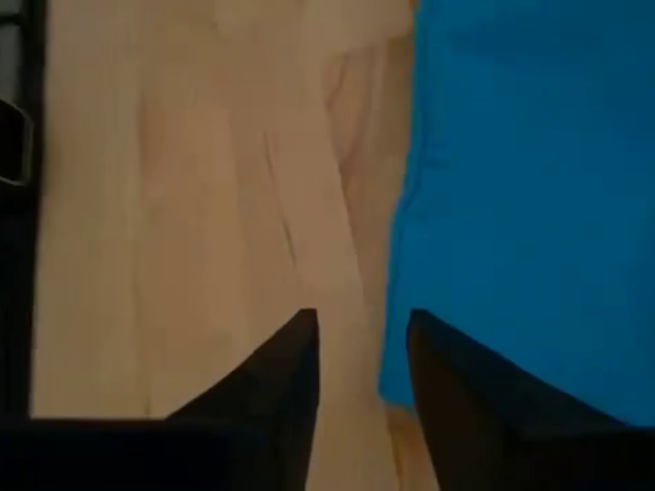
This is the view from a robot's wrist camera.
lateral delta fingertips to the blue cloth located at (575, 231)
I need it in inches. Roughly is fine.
Right 3 inches

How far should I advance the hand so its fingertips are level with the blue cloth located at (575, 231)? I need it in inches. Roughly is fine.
2 inches

